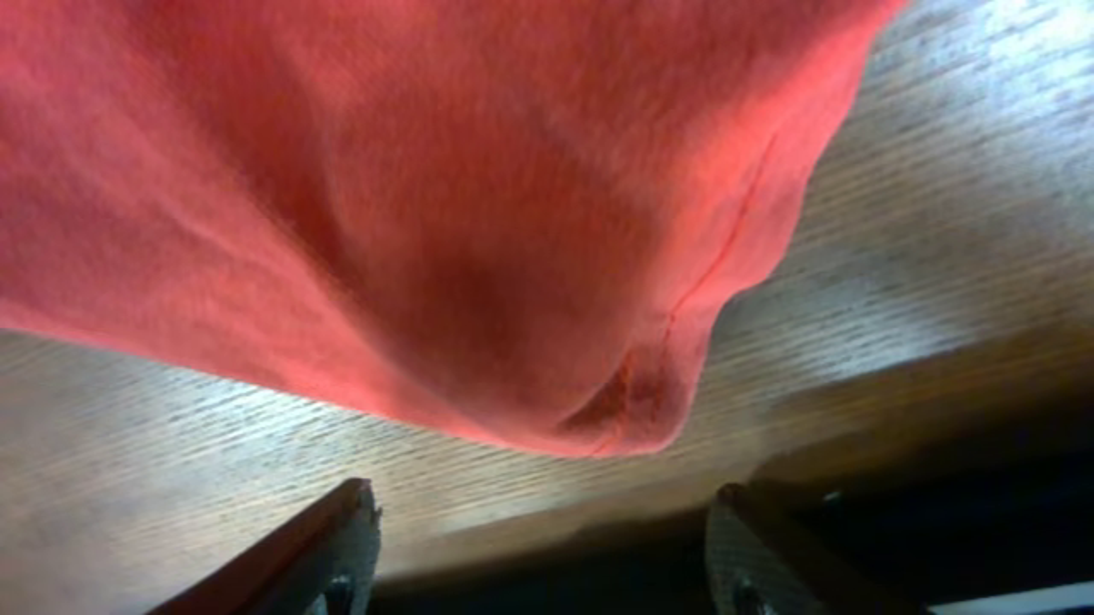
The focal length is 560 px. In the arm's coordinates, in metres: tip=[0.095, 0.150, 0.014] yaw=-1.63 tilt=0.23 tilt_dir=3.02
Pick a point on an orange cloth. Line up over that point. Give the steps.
Orange cloth: at (416, 210)
Going straight down, the gripper lands at: (542, 435)
Error right in the image ~ -0.020 m
Error up in the image ~ 0.046 m
Image right, in the arm's axes = (cos(yaw), sin(yaw)) = (cos(-1.63), sin(-1.63)) = (-0.059, -0.998)
Image up, in the arm's axes = (-sin(yaw), cos(yaw)) = (0.998, -0.059)
Move = error right * image right + error up * image up = -0.020 * (-0.059, -0.998) + 0.046 * (0.998, -0.059) = (0.047, 0.017) m
Target = tip + move = (0.095, 0.150) + (0.047, 0.017) = (0.142, 0.167) m
Length of the move = sqrt(0.047**2 + 0.017**2) = 0.050 m
Already lined up (within 0.02 m)? 0.050 >= 0.02, so no
